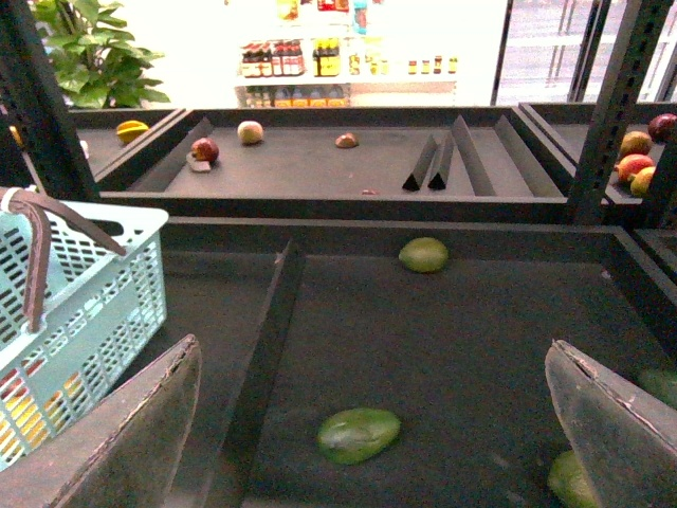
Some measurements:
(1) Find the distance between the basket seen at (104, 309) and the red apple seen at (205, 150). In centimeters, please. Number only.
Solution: 78.0
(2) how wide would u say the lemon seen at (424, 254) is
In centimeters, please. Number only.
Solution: 9.1
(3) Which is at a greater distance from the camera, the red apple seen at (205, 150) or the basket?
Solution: red apple
